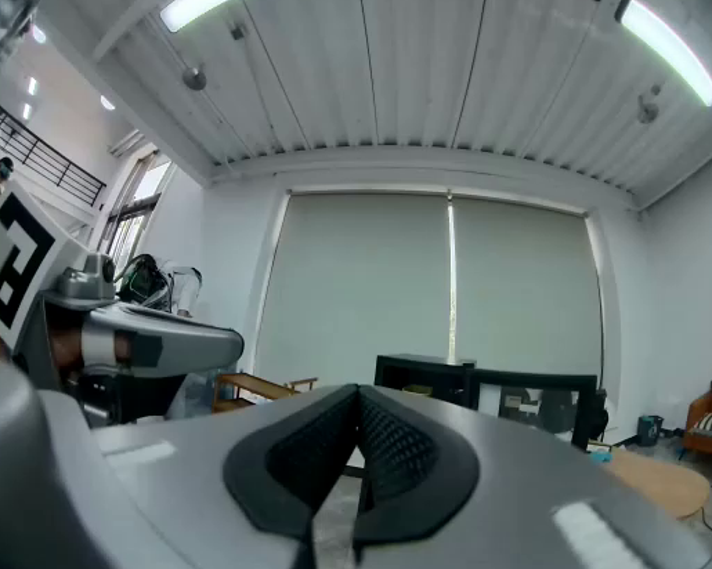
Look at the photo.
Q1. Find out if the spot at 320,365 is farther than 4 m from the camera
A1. no

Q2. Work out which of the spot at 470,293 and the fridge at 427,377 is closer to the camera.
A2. fridge at 427,377

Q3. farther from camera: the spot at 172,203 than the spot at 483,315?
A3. yes

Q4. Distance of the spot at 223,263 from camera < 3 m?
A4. yes

